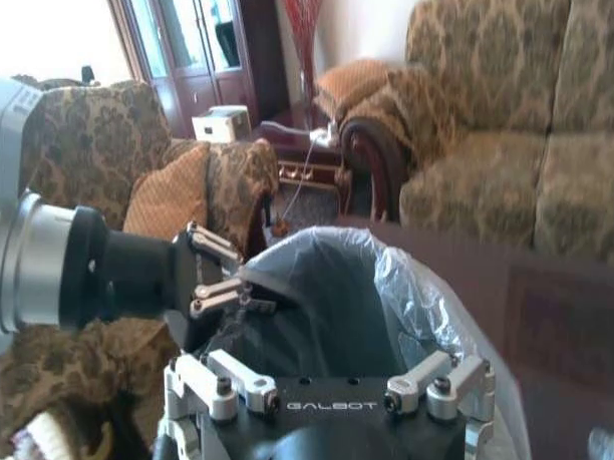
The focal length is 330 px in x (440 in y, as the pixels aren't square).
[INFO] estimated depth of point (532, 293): 0.84 m
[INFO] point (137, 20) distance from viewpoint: 3.22 m
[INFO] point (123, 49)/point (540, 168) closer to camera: point (540, 168)
